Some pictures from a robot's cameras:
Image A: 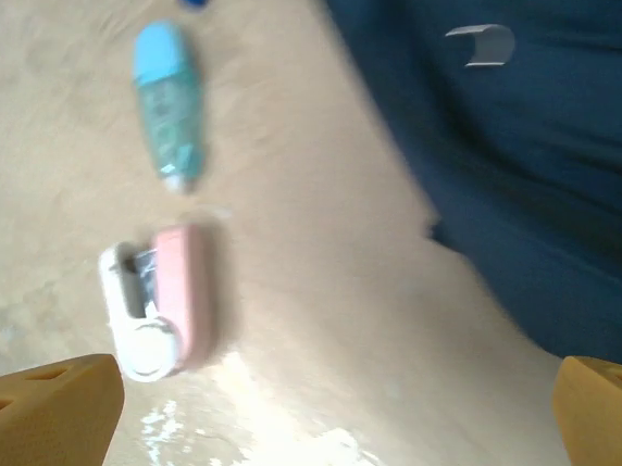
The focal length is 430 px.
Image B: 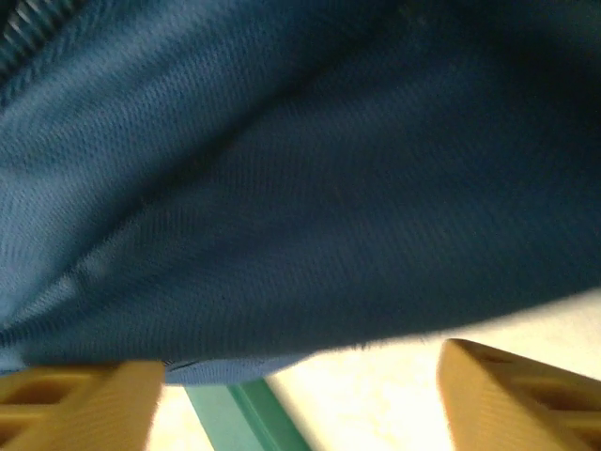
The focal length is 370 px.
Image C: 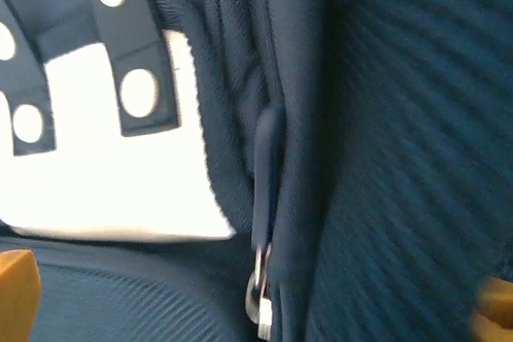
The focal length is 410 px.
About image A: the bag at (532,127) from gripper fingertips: 14.4 centimetres
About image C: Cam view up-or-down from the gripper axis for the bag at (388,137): up
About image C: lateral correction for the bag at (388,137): right by 4.0 centimetres
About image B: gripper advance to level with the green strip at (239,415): 9.9 centimetres
